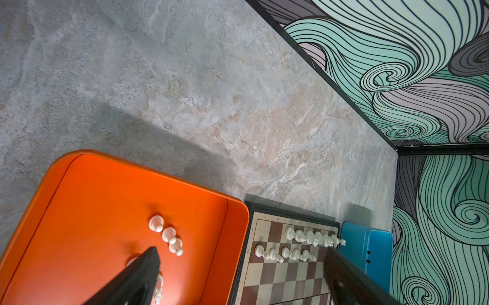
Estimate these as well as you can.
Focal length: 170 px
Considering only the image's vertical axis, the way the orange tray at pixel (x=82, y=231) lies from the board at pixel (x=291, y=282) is up.
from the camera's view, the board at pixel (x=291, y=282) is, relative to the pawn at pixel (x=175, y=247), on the right.
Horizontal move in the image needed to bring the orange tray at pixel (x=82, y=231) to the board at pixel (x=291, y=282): right.
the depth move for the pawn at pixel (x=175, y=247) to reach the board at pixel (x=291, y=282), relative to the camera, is farther
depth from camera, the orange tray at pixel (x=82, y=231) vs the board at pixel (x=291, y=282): closer
